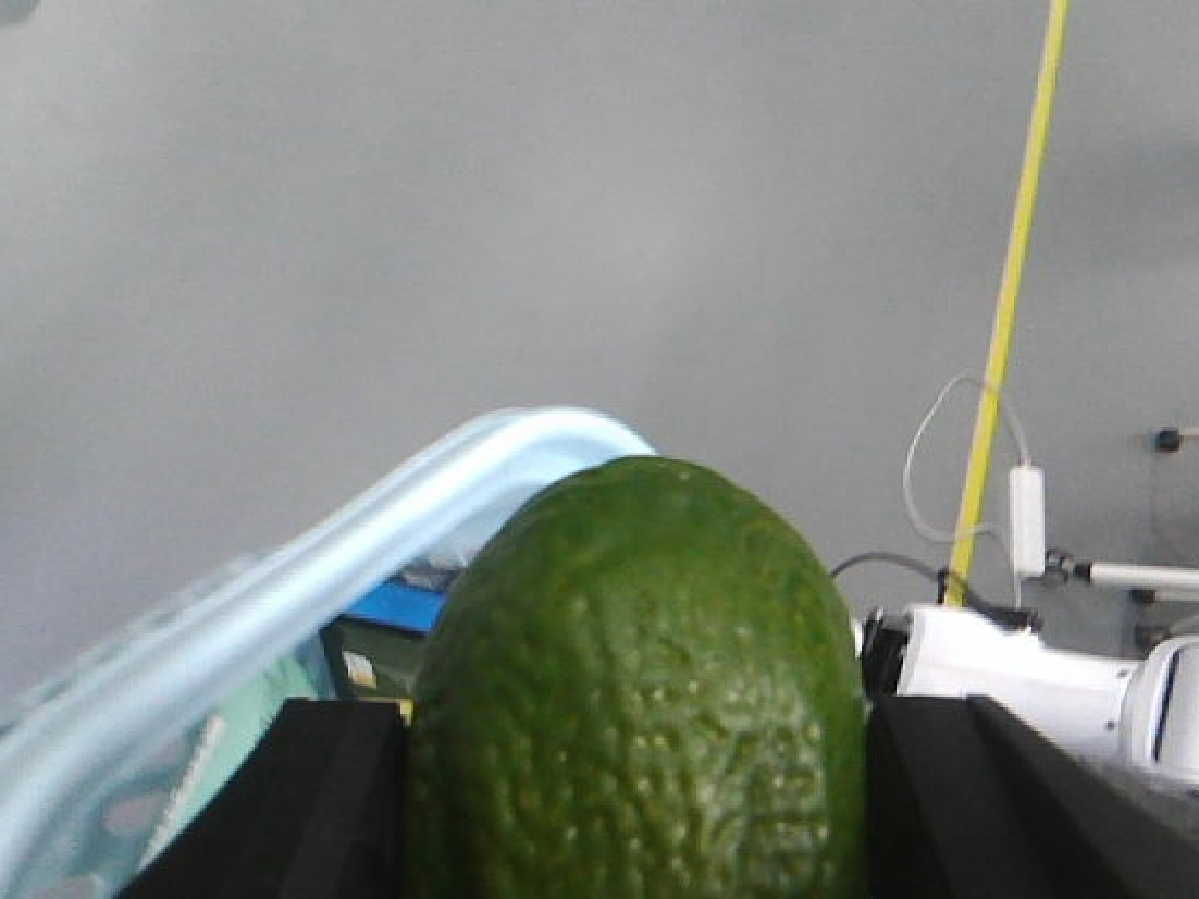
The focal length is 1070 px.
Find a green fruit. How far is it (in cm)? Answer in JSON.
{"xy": [634, 778], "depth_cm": 9.7}
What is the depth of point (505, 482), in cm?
27.9
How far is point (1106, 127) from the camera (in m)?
2.886
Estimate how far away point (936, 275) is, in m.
2.186
